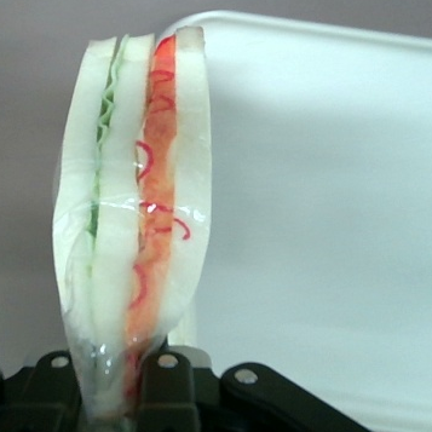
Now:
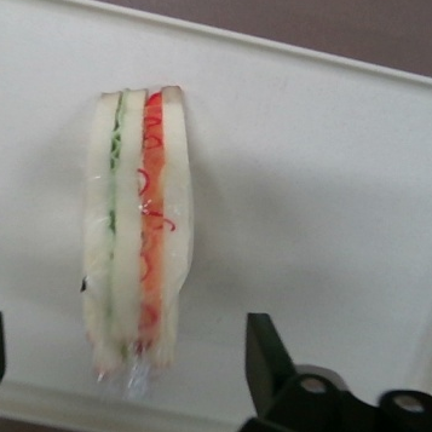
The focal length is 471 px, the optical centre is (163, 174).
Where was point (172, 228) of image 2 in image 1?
moved
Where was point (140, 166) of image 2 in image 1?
moved
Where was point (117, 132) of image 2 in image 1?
moved
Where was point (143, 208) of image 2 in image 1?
moved
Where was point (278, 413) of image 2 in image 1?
on the gripper
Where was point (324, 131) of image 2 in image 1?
out of view
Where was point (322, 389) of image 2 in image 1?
on the gripper
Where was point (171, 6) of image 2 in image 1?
out of view
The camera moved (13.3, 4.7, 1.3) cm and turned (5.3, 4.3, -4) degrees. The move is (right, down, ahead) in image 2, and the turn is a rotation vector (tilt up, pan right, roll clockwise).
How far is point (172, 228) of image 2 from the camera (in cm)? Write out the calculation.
Same point in image 1: it moved, so can't triangulate
Estimated depth ≈ 21.5 cm
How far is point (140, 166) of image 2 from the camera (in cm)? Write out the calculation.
Same point in image 1: it moved, so can't triangulate
Estimated depth ≈ 23.1 cm
